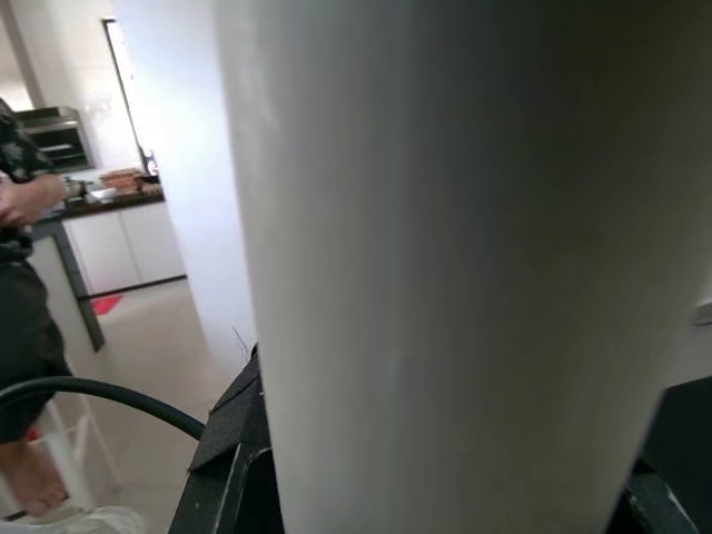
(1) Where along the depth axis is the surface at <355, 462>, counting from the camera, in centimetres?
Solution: 5.8
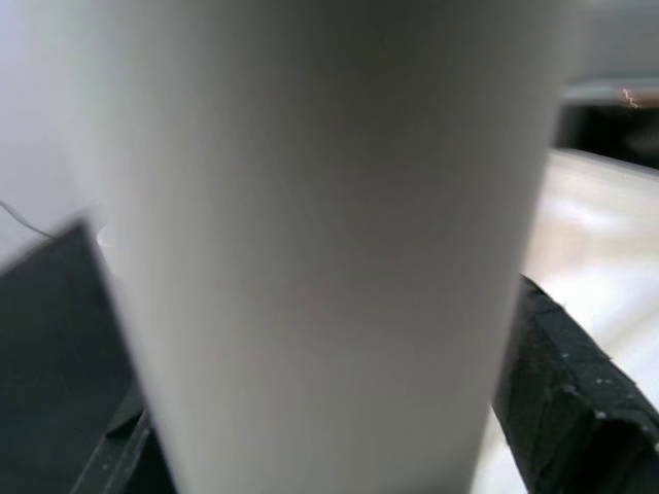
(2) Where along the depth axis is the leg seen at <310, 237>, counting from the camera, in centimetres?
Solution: 4.8
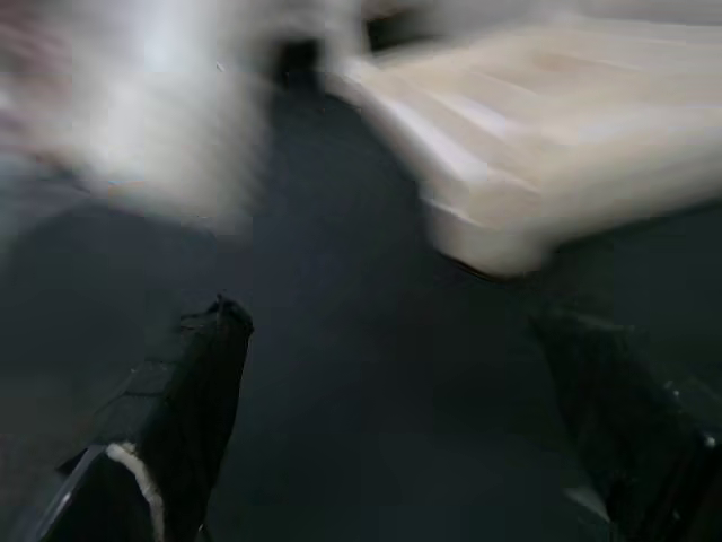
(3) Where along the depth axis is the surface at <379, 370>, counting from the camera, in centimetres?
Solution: 23.6
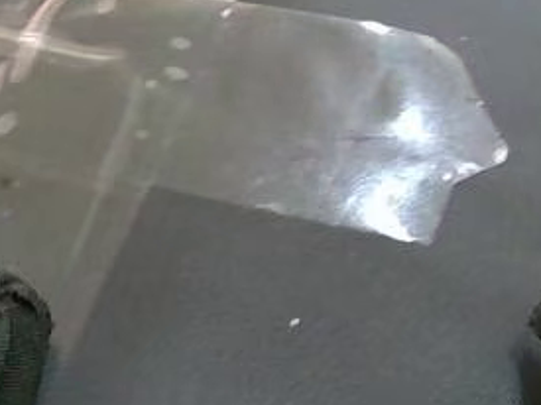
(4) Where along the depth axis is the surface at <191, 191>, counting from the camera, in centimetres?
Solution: 14.1
